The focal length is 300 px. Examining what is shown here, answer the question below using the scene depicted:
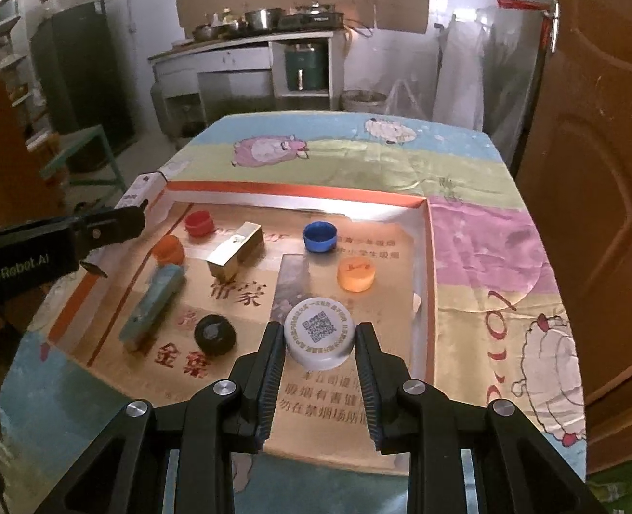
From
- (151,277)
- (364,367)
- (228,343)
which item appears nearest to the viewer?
(364,367)

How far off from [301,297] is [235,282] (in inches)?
2.65

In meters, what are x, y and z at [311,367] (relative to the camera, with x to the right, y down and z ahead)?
(-0.002, 0.045, 0.115)

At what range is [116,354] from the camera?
0.199 m

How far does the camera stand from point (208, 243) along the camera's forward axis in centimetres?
27.8

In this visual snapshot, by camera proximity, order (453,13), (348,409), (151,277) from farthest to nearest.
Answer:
1. (453,13)
2. (151,277)
3. (348,409)

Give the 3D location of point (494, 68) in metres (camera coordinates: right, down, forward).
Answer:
(0.953, -1.007, 1.141)

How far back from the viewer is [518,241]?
0.263 meters

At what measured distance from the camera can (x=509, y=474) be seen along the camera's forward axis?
0.137 feet

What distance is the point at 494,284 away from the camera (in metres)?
0.229

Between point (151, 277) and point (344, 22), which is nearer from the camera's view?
point (151, 277)

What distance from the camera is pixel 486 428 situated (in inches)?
2.42

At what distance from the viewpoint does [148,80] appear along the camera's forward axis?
1.975 m

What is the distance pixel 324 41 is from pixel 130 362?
1.667 meters

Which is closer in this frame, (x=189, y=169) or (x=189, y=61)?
(x=189, y=169)

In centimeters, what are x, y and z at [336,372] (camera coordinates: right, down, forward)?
(1.4, 7.7, 18.7)

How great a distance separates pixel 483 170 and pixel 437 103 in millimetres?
1091

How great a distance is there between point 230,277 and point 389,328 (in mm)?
134

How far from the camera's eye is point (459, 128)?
46.6 centimetres

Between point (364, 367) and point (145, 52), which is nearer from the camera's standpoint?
point (364, 367)

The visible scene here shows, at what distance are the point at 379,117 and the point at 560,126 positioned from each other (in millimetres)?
564

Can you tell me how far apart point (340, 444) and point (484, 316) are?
0.484 ft

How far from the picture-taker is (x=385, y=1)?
1.304m
